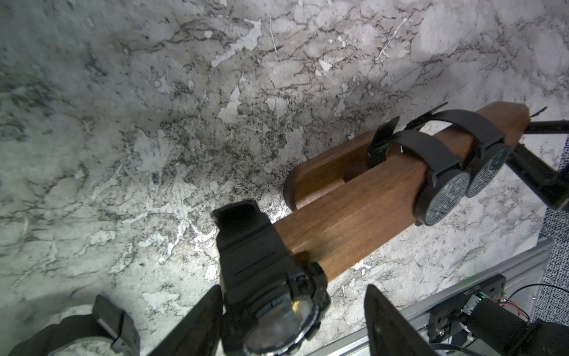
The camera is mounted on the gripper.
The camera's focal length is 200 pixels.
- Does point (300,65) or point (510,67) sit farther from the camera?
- point (510,67)
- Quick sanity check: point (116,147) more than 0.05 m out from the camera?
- yes
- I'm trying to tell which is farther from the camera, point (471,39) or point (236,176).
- point (471,39)
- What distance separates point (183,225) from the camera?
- around 0.156 m
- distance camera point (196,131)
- around 0.146 m
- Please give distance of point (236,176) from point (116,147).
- around 0.080 m
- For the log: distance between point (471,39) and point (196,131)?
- around 0.309 m
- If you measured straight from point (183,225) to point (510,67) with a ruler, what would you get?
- around 0.426 m
